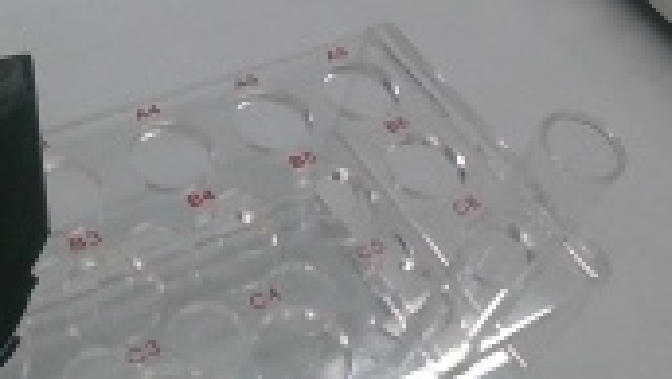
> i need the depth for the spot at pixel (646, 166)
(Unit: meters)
0.304 m
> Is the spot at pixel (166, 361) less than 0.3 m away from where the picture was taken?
yes
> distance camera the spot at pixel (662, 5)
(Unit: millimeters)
342 mm
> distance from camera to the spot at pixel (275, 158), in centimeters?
17.6 cm
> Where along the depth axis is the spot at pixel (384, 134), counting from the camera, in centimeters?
18.7 cm
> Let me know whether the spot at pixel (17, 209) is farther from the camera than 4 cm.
yes
